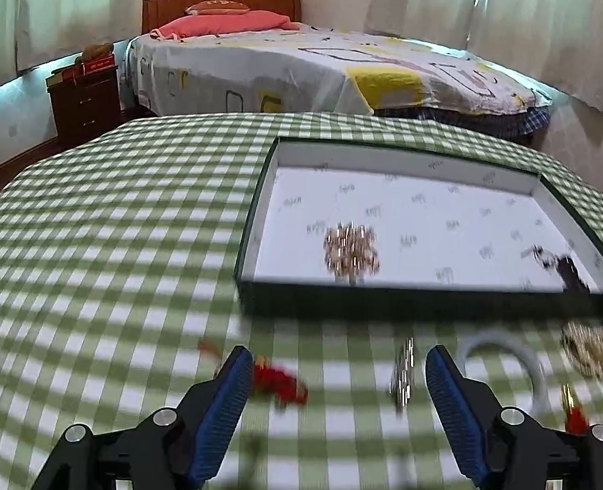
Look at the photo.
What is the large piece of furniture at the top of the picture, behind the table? It is a bed with a patterned cover.
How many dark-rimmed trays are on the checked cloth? Just one.
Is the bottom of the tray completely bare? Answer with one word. No
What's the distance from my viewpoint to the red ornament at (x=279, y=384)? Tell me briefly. It's about 15.6 centimeters away.
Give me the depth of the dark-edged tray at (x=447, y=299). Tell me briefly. About 17.8 centimeters from the camera.
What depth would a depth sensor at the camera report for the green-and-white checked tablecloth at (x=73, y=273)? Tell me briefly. Depth: 22.1 centimeters.
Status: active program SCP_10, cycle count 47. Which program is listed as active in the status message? The active program is SCP_10.
